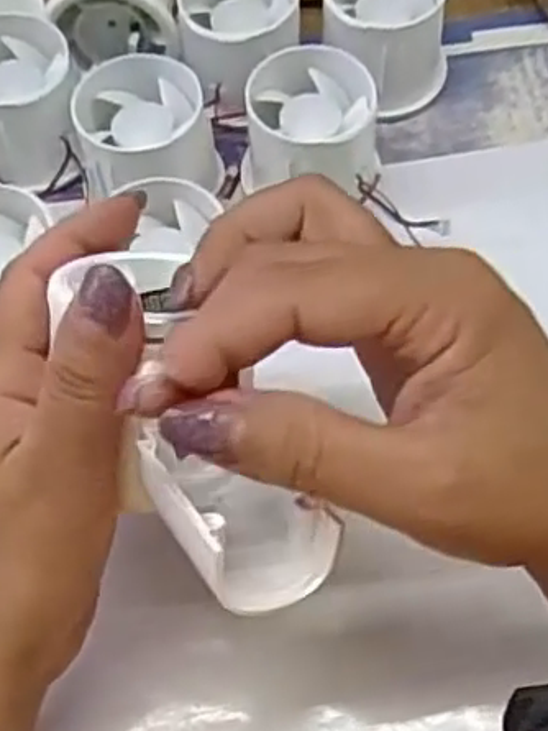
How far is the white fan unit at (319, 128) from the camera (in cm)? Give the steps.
Opposite edges: (344, 51), (344, 189)
Physical span: about 5.6 cm
Apparent span = 189 - 51 = 138 px
Focal length: about 960 px
Distance from the camera = focal length * physical span / apparent span = 960 * 5.6 / 138 = 39.0 cm
